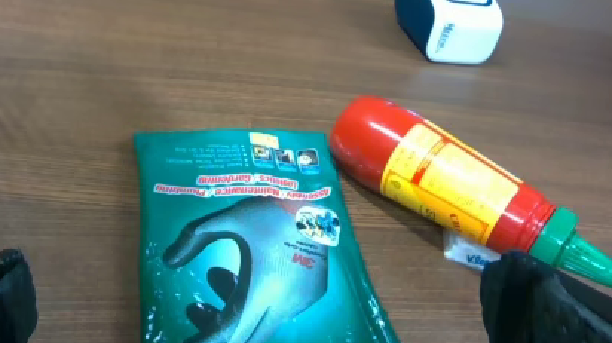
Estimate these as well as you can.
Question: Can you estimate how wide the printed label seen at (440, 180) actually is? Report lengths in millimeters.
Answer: 50

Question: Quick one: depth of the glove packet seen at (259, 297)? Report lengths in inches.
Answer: 9.7

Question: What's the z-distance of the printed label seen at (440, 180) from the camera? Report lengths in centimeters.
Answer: 29.7

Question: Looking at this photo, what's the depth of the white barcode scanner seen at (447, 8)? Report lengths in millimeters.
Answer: 506

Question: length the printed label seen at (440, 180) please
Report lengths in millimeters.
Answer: 72

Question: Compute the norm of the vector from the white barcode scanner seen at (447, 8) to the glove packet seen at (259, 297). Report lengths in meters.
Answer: 0.381

